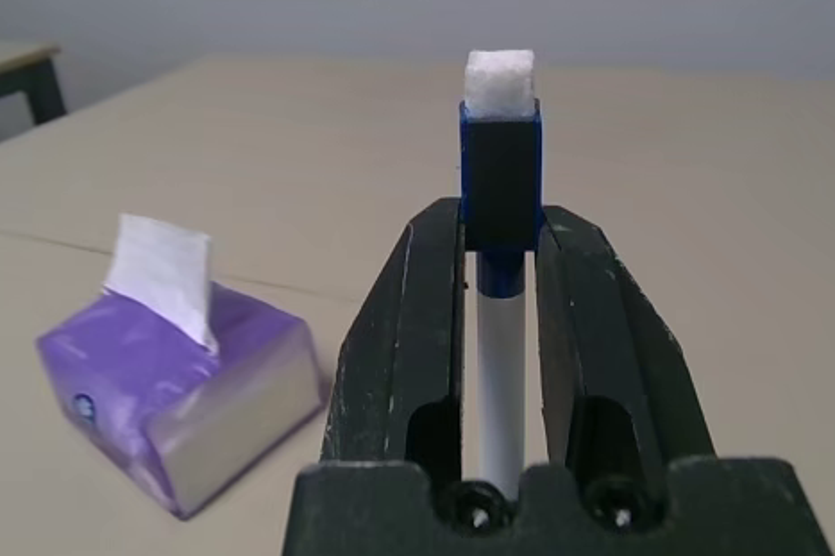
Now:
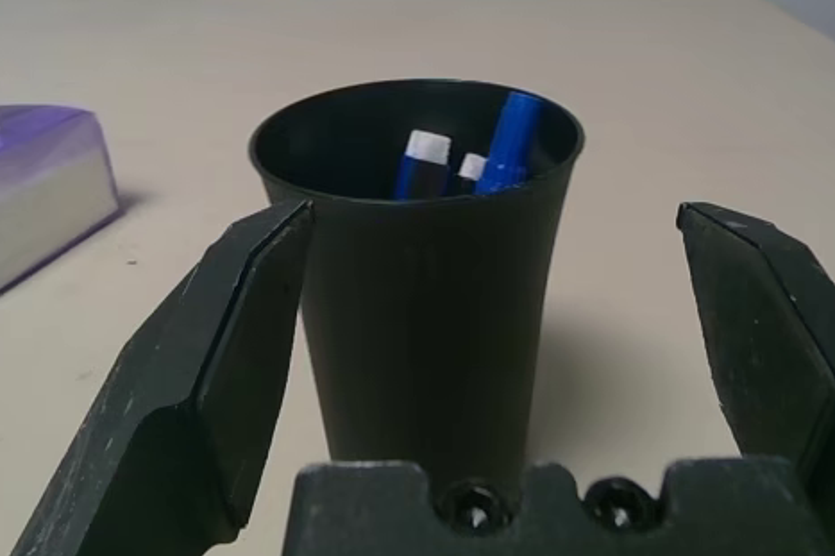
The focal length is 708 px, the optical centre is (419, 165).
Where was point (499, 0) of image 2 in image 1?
[749, 108]
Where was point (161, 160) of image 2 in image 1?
hidden
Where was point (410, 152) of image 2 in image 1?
out of view
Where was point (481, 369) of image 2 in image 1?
out of view
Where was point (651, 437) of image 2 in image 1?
out of view
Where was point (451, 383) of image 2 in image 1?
out of view
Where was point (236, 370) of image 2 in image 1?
on the gripper
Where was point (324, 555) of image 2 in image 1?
on the gripper
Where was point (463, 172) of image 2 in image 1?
out of view
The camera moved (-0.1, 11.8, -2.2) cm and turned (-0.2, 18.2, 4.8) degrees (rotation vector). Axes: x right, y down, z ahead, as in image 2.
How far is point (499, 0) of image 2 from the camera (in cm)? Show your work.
Same point in image 1: (749, 108)
Lens distortion: small
With the camera's turn undone = (749, 108) rotated by (0.2, -18.2, -4.8) degrees = (498, 94)
Disparity in y = 94 - 0 = 94 px
Pixels from centre = 94 - 165 = -71 px
Depth = (focal length * move down - pixels from centre * move ahead) / disparity = (708 * 11.8 - (-71) * (-2.2)) / 94 = (8354.4 - 156.2) / 94 = 8198.2 / 94 = 87.2 cm
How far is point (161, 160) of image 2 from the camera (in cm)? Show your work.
Same point in image 1: hidden, so can't triangulate
Estimated depth ≈ 45.0 cm
